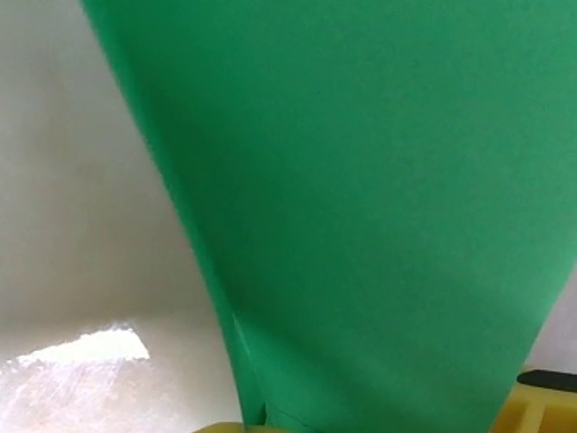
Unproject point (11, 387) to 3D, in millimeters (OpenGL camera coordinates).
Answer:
(-50, -31, -107)

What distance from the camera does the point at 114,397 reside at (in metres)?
0.116

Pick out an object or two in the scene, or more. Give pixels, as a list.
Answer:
- green paper [378, 161]

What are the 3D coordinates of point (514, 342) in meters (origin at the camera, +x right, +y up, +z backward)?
(0.030, -0.017, -0.085)

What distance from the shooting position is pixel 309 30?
0.072 metres

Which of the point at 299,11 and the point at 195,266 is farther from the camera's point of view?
the point at 195,266

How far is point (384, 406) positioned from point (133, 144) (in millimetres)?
59

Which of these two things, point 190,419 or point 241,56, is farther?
point 190,419

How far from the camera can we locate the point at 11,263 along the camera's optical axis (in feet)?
0.330

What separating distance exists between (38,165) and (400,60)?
0.060 metres

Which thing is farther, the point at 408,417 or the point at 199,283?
the point at 199,283

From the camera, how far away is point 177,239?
112 mm

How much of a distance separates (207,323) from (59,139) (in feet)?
0.147

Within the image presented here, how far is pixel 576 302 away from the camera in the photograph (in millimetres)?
161

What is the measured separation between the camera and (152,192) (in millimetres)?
107

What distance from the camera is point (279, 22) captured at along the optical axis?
7.3 centimetres

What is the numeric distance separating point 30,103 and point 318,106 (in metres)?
0.048

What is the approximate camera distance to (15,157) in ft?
0.314
